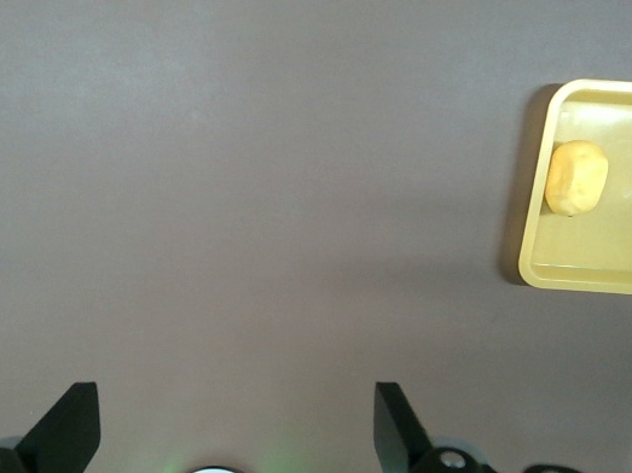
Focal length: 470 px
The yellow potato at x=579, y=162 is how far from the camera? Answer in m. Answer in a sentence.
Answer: From where the picture was taken, the yellow potato at x=579, y=162 is about 0.560 m away.
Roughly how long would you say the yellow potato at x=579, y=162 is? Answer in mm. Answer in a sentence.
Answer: The overall length of the yellow potato at x=579, y=162 works out to 91 mm.
